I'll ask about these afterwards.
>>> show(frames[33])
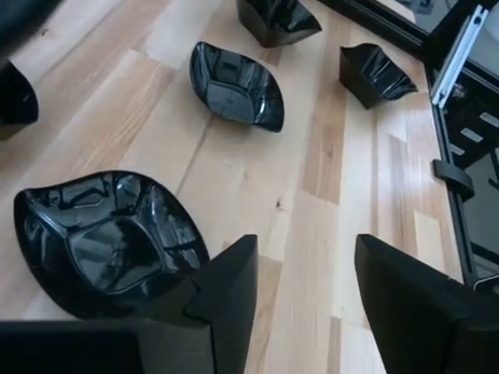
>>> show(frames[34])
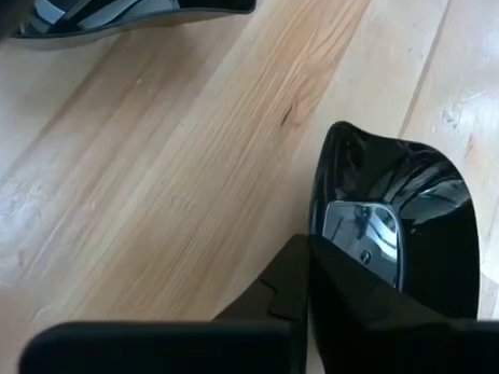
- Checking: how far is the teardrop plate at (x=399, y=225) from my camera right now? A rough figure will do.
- 0.12 m from the camera.
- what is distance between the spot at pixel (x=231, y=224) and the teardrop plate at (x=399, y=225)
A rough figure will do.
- About 0.06 m.
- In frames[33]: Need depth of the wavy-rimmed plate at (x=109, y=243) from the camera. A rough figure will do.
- 0.19 m.
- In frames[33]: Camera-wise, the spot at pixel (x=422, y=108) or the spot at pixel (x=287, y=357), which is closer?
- The spot at pixel (x=287, y=357) is closer.
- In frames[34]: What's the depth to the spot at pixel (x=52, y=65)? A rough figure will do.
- The depth is 0.12 m.
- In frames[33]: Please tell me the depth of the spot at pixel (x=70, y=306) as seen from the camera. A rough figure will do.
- Looks like 0.17 m.
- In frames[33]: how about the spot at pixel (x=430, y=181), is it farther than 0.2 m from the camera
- Yes.
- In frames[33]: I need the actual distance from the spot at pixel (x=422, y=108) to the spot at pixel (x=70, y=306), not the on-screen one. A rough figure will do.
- Roughly 0.48 m in a straight line.
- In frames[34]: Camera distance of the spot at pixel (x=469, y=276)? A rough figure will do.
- Approximately 0.12 m.
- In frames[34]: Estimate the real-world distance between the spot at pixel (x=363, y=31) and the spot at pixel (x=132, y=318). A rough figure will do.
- Somewhere around 0.16 m.
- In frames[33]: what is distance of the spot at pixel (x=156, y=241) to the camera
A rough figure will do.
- I'd say 0.20 m.
